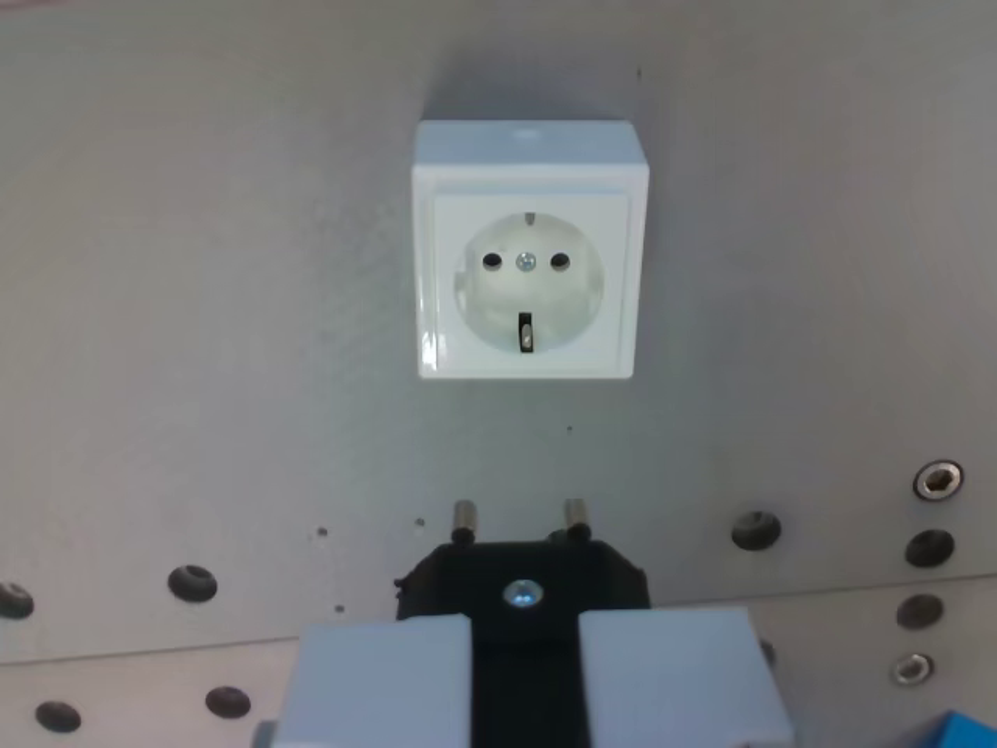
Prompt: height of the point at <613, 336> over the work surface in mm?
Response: Measured up from the work surface, the point at <613, 336> is at 50mm.

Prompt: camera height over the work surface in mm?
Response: The lens's height over the work surface is 285mm.

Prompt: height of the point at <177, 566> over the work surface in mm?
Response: The point at <177, 566> is 0mm above the work surface.

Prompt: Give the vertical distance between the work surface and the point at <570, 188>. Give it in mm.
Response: Measured up from the work surface, the point at <570, 188> is at 49mm.

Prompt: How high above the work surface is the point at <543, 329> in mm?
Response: The point at <543, 329> is 43mm above the work surface.

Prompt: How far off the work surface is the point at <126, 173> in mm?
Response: The point at <126, 173> is 0mm above the work surface.

